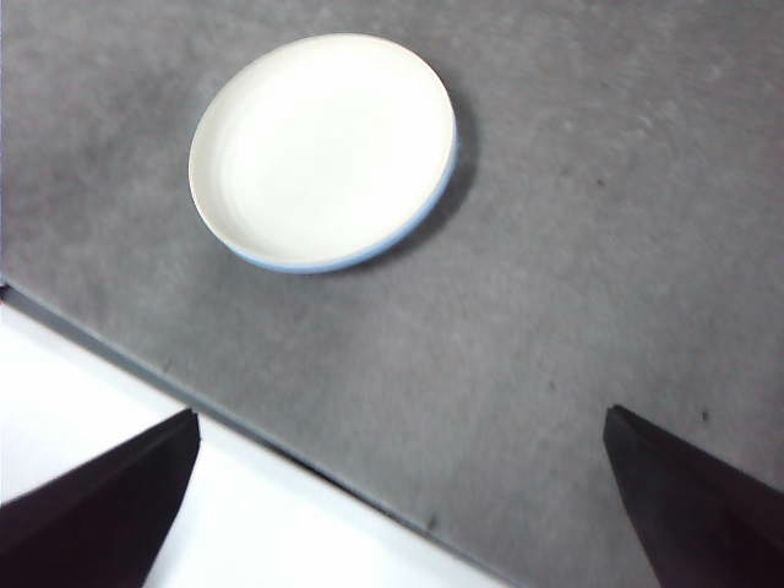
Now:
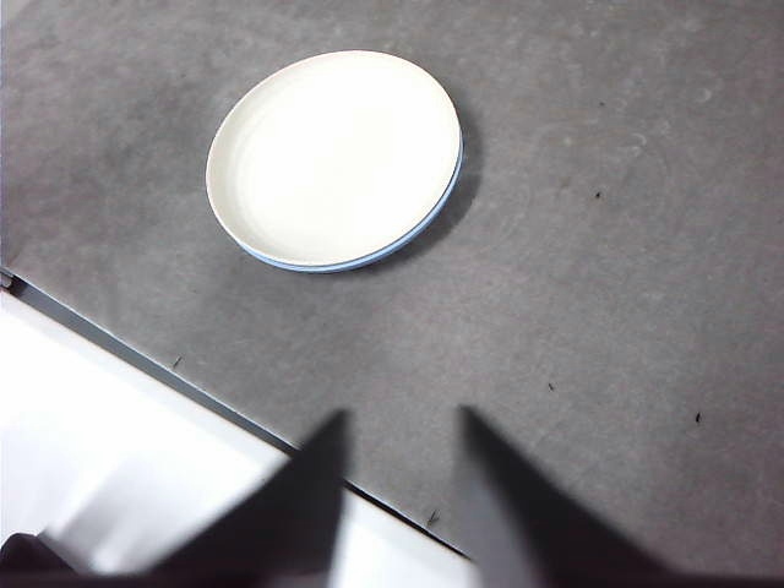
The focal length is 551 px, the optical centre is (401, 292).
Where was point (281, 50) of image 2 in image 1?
[265, 34]
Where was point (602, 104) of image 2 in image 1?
[602, 85]
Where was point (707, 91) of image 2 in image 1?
[716, 68]
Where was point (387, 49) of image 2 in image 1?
[377, 30]
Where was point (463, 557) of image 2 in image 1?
[465, 566]
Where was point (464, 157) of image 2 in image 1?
[459, 145]
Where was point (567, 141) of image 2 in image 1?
[568, 126]
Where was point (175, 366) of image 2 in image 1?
[166, 370]
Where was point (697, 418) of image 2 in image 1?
[704, 416]
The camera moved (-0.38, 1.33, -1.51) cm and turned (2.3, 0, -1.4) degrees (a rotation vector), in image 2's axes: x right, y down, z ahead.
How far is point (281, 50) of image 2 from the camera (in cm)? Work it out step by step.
Same point in image 1: (265, 34)
Lens distortion: small
Corrected for the turn = (265, 34) rotated by (-2.3, 0, 1.4) degrees = (273, 57)
Disparity in x = 273 − 281 = -8 px, too small to triangulate
Depth by eye ≈ 55.6 cm
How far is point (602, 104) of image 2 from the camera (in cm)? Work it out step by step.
Same point in image 1: (602, 85)
Lens distortion: small
Corrected for the turn = (602, 85) rotated by (-2.3, 0, 1.4) degrees = (604, 115)
Disparity in y = 115 − 104 = 11 px
Pixels from centre = 115 − 292 = -177 px
Depth = (focal length × move down − pixels from centre × move ahead) ÷ disparity = (551 × 1.33 − (-177) × (-1.51)) ÷ 11 = (732.83 − 267.27) ÷ 11 = 465.56 ÷ 11 = 42.3 cm
